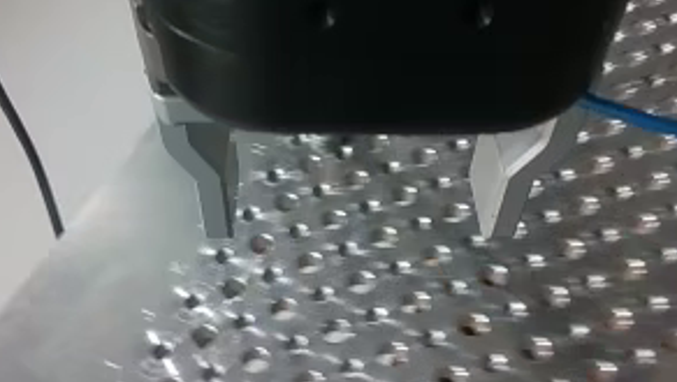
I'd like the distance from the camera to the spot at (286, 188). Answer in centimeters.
26.9
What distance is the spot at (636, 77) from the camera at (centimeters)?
29.1
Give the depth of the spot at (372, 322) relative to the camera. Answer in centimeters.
23.6
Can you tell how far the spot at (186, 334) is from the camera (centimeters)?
23.7
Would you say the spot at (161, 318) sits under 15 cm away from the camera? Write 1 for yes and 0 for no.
0
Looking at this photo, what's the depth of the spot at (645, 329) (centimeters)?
22.9
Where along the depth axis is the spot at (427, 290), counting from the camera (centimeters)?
24.1
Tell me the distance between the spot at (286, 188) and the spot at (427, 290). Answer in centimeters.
6.7
